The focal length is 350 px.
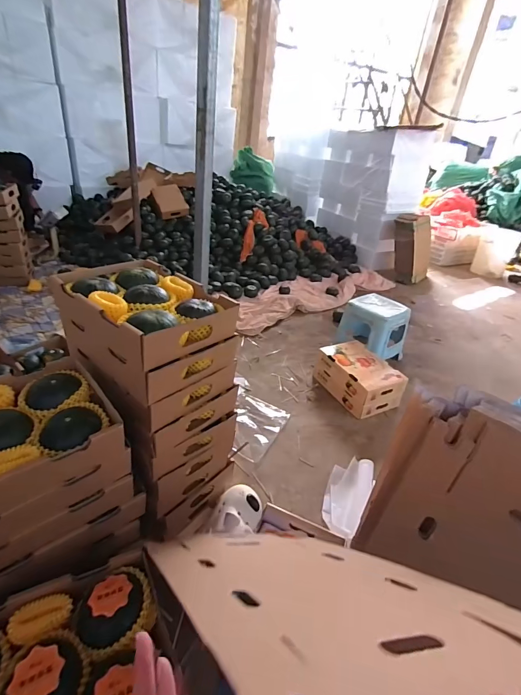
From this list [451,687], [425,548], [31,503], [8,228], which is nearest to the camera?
[451,687]

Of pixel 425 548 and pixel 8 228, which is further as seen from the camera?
pixel 8 228

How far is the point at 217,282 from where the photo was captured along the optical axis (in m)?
2.356

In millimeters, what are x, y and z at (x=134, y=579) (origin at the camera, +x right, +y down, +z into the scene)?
(-195, 354, 544)

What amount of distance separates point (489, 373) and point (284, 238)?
1.625 metres

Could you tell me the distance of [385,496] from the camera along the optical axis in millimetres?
716

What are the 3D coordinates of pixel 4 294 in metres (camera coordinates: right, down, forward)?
(-1.675, -0.353, 2.165)

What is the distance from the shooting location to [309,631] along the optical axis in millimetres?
335

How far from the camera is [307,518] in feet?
3.407

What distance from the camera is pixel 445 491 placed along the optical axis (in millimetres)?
646

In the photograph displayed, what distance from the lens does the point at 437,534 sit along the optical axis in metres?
0.656

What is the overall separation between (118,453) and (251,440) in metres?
0.737

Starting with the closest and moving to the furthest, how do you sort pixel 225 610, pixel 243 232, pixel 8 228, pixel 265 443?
pixel 225 610, pixel 265 443, pixel 8 228, pixel 243 232

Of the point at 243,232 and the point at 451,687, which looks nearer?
the point at 451,687

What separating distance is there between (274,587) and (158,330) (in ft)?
1.251

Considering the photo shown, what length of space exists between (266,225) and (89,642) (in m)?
2.671

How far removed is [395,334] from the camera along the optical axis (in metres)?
1.800

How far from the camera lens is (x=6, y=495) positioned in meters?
0.466

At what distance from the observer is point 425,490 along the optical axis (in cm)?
66.7

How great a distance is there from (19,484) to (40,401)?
157mm

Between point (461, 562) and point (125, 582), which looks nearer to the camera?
point (125, 582)

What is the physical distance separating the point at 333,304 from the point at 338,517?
151.4cm

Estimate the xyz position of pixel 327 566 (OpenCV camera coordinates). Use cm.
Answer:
(9.7, 32.1, 54.1)
